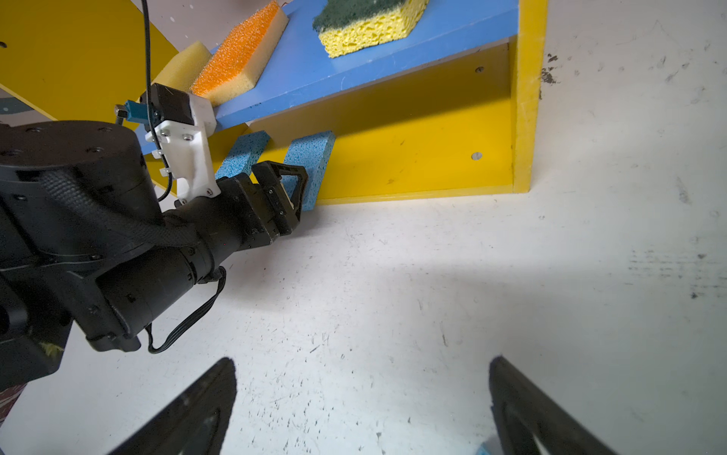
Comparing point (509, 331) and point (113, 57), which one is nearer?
point (509, 331)

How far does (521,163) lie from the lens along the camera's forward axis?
200 mm

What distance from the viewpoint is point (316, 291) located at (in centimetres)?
27.6

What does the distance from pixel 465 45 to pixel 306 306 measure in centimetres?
24.6

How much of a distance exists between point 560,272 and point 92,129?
0.32 metres

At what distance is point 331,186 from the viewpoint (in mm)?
329

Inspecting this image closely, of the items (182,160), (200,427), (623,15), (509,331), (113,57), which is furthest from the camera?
(113,57)

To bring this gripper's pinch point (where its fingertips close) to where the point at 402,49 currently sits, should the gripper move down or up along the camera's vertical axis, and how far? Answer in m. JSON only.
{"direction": "up", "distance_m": 0.147}

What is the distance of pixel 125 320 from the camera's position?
0.16 m

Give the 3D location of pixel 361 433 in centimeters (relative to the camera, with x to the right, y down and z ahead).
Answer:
(-0.1, 14.8, 19.5)

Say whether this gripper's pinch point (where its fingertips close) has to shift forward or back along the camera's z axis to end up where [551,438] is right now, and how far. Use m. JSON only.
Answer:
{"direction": "back", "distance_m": 0.030}

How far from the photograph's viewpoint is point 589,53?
26.4cm

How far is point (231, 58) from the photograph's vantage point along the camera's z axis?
23.9 centimetres

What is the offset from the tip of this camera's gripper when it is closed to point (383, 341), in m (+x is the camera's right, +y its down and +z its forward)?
(0.018, 0.043, 0.125)

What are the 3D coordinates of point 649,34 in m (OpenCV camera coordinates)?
(0.277, -0.170, 0.245)

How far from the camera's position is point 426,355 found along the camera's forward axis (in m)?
0.20

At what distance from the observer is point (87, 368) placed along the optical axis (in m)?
0.40

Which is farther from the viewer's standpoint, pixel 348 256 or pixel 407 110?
pixel 407 110

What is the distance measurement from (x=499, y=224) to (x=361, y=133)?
8.33 inches

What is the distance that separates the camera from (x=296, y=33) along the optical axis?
25.7cm

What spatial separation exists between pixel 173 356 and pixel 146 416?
6.0 cm

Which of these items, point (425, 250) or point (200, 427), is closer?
point (200, 427)

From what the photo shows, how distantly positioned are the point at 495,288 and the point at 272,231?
0.20m

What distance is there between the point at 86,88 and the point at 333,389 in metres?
0.47

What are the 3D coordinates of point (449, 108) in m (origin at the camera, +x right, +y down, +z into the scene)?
(0.103, -0.127, 0.300)

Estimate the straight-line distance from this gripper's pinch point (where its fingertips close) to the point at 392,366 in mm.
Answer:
128

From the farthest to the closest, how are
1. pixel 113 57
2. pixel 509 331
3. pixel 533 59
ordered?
pixel 113 57, pixel 509 331, pixel 533 59
